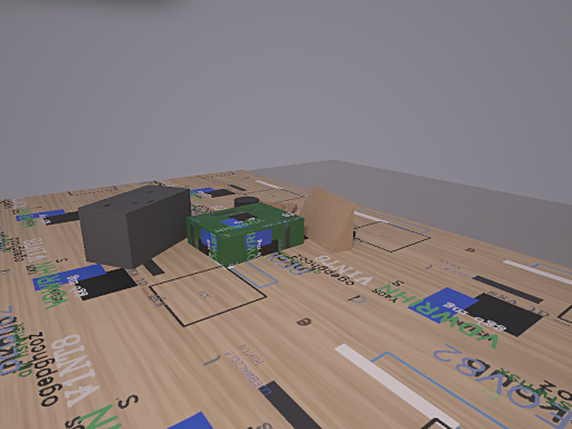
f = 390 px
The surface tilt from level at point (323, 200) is 63°.
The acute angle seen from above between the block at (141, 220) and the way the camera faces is 19°.
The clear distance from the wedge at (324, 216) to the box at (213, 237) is 18 millimeters.
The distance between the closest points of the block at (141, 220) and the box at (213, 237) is 14 millimeters.
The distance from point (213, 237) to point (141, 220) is 92 millimeters.
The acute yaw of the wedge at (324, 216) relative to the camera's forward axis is 24°.
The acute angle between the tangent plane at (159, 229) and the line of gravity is 0°.
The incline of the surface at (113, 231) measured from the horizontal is 90°.
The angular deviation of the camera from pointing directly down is 73°.
